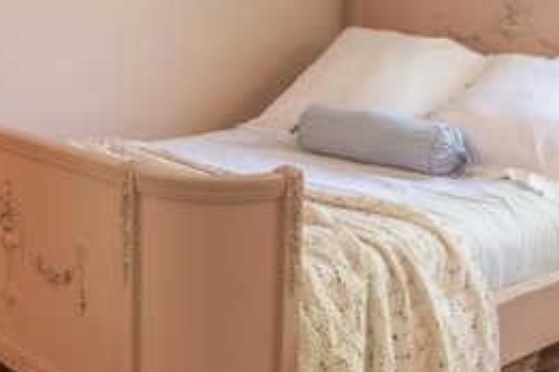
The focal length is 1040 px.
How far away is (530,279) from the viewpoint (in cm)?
297

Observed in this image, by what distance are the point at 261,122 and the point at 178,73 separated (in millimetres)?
392

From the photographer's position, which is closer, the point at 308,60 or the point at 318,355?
the point at 318,355

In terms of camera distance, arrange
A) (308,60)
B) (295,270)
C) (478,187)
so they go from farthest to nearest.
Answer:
(308,60) → (478,187) → (295,270)

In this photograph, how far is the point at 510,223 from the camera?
9.59 ft

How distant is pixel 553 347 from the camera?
349 cm

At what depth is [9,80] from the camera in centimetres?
350

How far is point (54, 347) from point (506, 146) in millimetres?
1530

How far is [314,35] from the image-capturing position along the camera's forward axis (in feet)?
14.9

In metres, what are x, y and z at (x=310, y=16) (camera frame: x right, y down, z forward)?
(0.13, -0.73, 4.49)

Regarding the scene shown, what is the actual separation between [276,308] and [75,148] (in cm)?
59

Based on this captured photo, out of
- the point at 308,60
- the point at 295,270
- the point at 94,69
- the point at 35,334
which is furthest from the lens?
the point at 308,60

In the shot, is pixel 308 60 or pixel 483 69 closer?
pixel 483 69

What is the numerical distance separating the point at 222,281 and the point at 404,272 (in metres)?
0.55

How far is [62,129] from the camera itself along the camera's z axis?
3.70 meters

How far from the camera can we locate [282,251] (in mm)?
2190

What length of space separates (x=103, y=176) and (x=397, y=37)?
6.66ft

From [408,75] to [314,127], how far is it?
1.58ft

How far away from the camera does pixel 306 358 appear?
2.30 metres

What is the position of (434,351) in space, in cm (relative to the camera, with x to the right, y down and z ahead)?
(37, 40, 258)

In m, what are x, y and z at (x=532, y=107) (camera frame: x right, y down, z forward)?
(0.78, -0.24, 3.33)

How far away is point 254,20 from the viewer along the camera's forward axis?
427 cm

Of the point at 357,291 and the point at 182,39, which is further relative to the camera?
the point at 182,39
